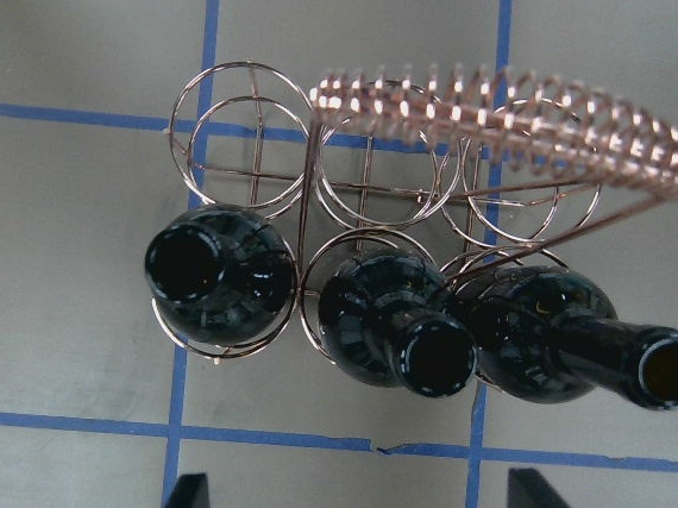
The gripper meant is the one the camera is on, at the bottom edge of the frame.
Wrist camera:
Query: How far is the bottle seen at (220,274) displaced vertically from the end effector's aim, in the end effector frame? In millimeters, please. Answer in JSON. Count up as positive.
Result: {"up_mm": 60}
